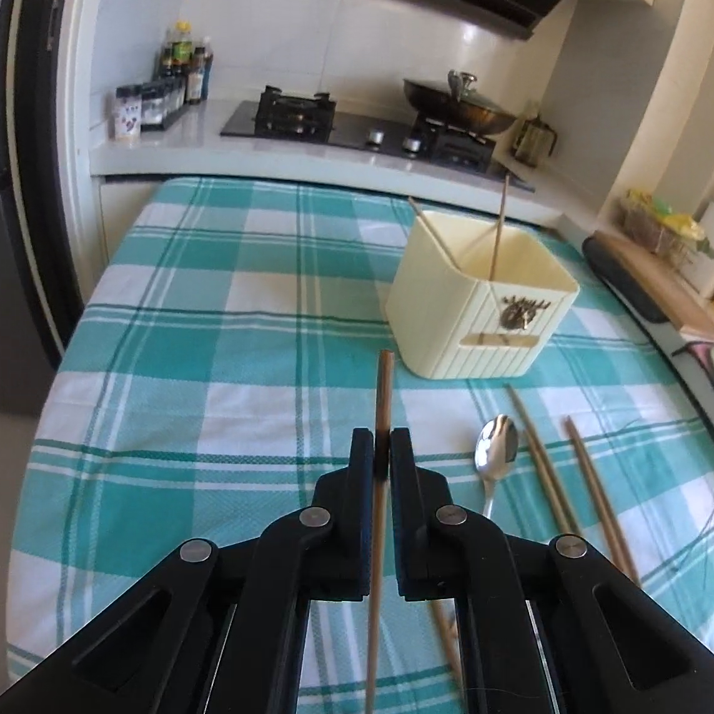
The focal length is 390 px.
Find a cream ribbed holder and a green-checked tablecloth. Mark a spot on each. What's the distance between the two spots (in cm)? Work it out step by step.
Cream ribbed holder: pixel (480, 316), depth ≈ 33.3 cm
Green-checked tablecloth: pixel (205, 366), depth ≈ 32.6 cm
Gap across the image ≈ 25.2 cm
Depth gap = 33.3 - 32.6 = 0.7 cm
Straight-line distance = √(gap across the image² + depth gap²) = √(25.2² + 0.7²) = 25.2 cm
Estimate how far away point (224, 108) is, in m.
0.83
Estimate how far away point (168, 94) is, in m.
0.63
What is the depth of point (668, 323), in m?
0.55
